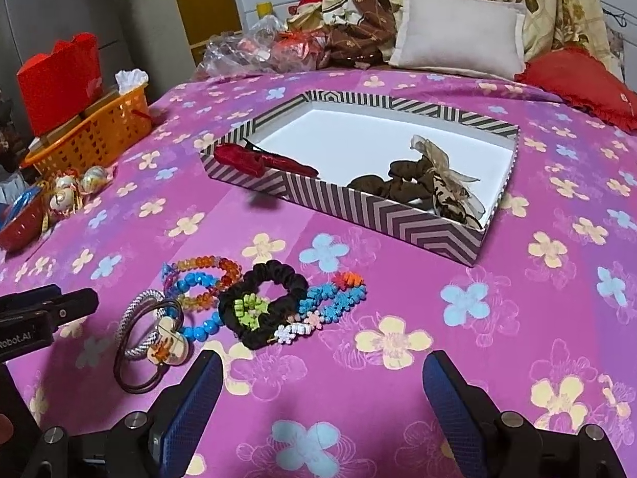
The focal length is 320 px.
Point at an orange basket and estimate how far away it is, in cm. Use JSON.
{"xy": [120, 123], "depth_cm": 51.8}
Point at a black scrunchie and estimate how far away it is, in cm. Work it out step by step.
Position in the image: (270, 271)
Edges: (232, 331), (293, 269)
Size in pixels = √((293 - 232)² + (331 - 269)²) = 87 px
Real size ≈ 6.3 cm
Distance = focal length · real size / size in pixels = 320 · 6.3 / 87 = 23.2 cm
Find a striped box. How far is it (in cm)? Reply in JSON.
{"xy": [410, 225], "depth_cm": 22.7}
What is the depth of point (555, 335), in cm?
16.8
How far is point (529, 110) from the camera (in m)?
0.422
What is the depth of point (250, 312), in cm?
21.8
